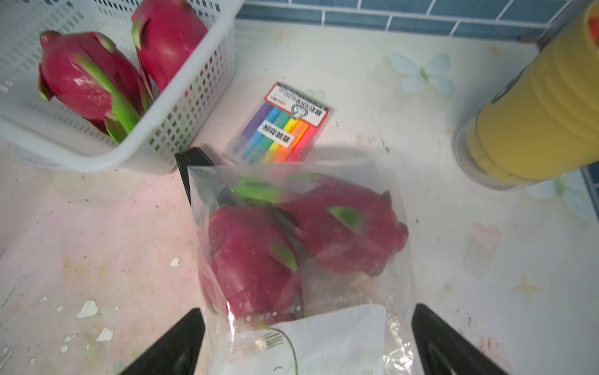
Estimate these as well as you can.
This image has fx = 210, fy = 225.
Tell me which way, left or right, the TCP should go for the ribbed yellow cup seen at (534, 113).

right

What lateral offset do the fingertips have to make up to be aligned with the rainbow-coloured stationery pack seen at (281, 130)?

3.2 cm left

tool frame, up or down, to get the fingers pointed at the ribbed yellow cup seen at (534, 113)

up

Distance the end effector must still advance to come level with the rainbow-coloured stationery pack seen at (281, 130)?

24.4 cm

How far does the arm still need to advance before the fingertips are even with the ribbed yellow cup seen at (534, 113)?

15.8 cm

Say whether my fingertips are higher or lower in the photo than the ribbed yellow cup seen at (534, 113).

lower

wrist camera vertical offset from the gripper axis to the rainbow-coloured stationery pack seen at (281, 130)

3.0 cm up

